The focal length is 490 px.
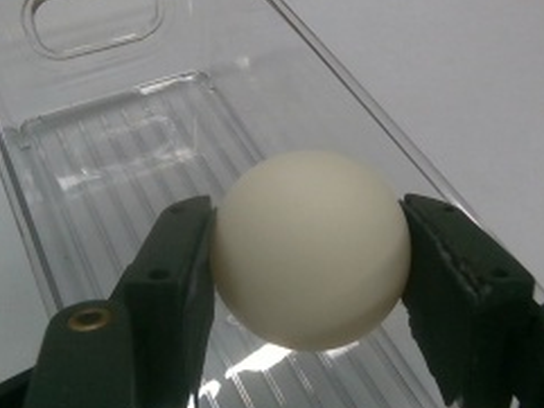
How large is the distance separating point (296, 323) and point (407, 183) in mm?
153

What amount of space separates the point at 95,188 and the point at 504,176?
18.6cm

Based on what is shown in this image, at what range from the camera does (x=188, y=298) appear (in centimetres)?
7.5

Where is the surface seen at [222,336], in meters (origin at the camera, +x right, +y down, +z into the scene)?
(-0.018, 0.048, 0.176)

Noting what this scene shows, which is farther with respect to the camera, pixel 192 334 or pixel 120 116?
pixel 120 116

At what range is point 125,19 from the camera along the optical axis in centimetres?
22.4

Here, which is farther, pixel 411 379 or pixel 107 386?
pixel 411 379

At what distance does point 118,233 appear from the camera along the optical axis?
194 mm

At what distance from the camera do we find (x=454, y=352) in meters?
0.08

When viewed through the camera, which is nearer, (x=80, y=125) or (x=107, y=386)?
(x=107, y=386)

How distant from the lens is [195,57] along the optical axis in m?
0.26

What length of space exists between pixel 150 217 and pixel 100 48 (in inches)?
3.04

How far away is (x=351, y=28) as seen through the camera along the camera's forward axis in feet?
0.93

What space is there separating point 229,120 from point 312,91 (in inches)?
1.90

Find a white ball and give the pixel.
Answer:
(308, 249)

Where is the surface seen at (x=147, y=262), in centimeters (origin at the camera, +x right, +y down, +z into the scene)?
(-2.0, 0.9, 7.8)

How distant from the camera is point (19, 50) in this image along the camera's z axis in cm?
19.3

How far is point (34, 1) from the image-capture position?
178 mm
